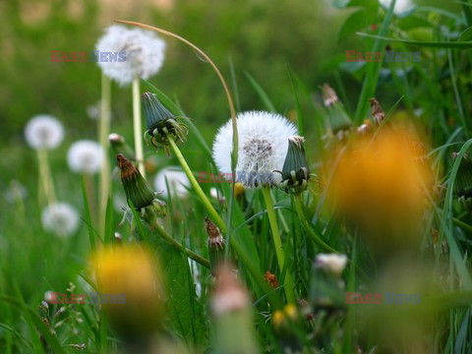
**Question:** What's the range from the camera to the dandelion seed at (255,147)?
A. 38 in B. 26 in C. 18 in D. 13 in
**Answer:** C

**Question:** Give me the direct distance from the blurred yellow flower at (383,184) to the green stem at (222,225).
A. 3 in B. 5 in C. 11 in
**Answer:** B

